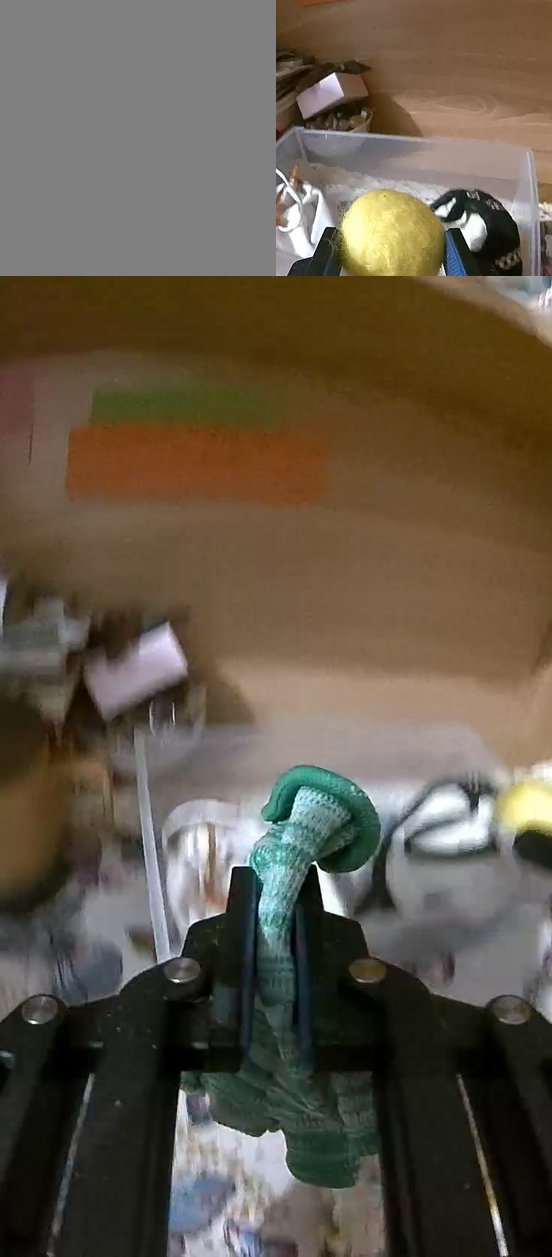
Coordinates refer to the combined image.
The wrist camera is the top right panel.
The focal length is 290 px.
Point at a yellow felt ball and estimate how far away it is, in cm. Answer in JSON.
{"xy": [391, 242], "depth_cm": 10.4}
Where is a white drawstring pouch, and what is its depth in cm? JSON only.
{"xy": [293, 217], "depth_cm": 25.6}
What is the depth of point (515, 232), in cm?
16.6
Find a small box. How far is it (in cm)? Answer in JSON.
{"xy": [328, 93], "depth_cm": 34.9}
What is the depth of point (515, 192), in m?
0.272
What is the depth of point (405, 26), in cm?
33.9
